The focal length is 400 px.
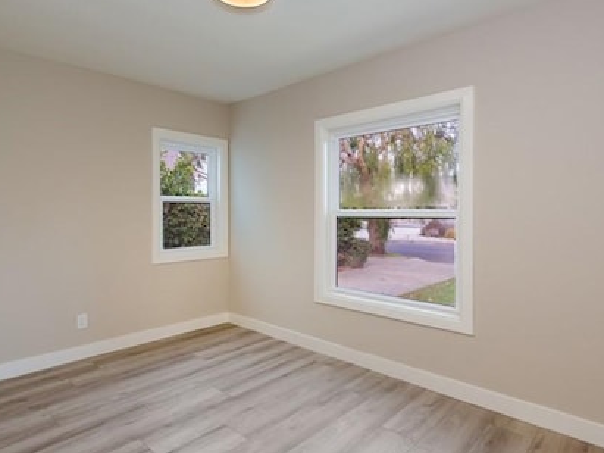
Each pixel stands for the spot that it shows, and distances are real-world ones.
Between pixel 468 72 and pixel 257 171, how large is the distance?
7.24ft

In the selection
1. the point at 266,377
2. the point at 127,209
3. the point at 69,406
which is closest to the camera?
the point at 69,406

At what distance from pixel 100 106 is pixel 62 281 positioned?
1.54m

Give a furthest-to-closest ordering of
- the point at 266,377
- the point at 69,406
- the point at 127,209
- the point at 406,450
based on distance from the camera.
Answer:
the point at 127,209, the point at 266,377, the point at 69,406, the point at 406,450

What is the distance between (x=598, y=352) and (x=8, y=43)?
4310 mm

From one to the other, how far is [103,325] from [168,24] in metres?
2.57

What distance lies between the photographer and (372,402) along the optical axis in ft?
8.92

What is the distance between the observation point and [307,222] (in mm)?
3665

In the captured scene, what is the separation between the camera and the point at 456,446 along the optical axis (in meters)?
2.23

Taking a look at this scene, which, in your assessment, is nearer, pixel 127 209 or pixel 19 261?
pixel 19 261

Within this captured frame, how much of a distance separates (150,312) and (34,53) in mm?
2420

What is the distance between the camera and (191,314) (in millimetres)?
4158

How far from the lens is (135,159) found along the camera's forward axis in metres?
3.67

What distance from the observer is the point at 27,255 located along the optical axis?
3.05 meters

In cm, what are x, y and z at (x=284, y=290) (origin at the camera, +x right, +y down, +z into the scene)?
(-18, 62, 391)

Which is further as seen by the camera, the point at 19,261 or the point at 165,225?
the point at 165,225

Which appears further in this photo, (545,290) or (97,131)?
(97,131)

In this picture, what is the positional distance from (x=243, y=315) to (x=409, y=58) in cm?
300

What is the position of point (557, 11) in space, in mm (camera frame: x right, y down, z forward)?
(1461, -1238, 2270)

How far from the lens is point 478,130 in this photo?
102 inches

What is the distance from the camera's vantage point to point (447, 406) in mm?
2665

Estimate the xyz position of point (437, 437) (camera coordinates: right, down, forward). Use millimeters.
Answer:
(756, 1184, 2312)

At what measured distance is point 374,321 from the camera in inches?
127
